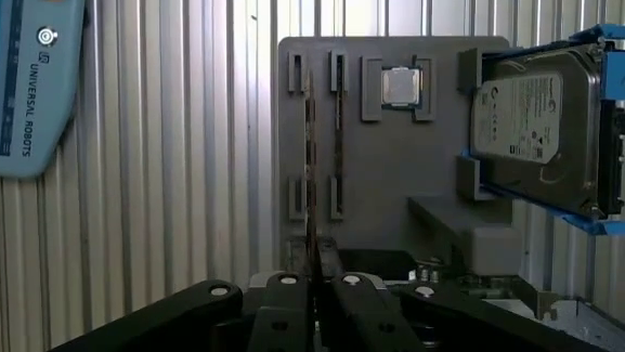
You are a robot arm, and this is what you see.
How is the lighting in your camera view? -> The light is uneven, with bright reflections on the ribbed metal at the top and darker areas lower down.
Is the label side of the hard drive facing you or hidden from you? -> Facing me
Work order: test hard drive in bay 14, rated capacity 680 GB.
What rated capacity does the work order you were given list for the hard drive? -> 680 GB
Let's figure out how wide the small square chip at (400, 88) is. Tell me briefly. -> Close to 32 millimetres.
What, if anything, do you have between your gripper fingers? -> A thin, upright board seen edge-on appears to be between my gripper fingers.
